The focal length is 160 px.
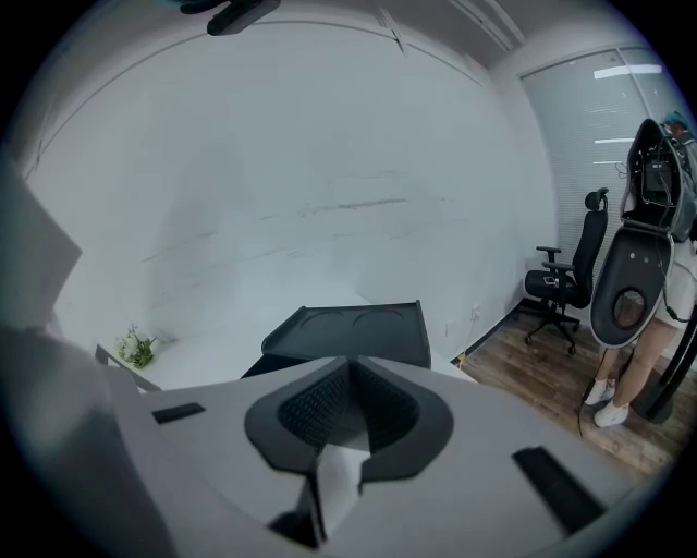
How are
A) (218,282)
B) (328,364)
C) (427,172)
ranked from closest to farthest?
(328,364)
(218,282)
(427,172)

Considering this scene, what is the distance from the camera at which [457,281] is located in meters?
0.803

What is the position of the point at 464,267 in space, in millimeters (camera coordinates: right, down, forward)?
(628, -50, 802)

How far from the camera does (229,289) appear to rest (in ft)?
1.442

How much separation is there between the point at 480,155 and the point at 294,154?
42.51 inches

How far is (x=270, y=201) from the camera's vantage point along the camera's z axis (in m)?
0.436

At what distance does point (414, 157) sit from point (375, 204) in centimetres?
29.4

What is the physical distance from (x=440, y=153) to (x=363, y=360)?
91.2cm

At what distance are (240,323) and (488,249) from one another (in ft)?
4.440

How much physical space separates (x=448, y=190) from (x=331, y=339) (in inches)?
32.37

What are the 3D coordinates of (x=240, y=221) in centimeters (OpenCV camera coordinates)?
(-32.3, -16.0, 41.6)

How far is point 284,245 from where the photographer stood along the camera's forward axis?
1.568ft

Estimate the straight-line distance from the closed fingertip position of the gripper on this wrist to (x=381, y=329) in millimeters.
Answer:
122

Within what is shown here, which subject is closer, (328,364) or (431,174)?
(328,364)

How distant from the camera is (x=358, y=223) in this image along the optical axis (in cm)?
54.7

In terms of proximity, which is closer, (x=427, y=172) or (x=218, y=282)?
(x=218, y=282)

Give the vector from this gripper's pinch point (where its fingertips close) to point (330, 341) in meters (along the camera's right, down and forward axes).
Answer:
(-0.022, 0.039, 0.117)

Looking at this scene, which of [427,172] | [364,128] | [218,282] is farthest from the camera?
[427,172]

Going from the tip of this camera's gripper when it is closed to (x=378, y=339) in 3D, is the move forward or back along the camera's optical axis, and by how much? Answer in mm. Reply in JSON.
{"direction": "forward", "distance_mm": 93}

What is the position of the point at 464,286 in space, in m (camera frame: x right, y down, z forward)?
(0.653, 0.054, 0.835)

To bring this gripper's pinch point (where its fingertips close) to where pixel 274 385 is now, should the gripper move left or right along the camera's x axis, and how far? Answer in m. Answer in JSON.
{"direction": "left", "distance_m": 0.029}

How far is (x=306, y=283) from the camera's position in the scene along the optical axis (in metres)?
0.525

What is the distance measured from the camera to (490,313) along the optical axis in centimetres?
106.1

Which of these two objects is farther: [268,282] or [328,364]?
[268,282]

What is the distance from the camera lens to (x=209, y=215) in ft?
1.240

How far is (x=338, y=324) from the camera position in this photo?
10.58 inches

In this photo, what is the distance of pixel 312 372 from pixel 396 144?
755 millimetres
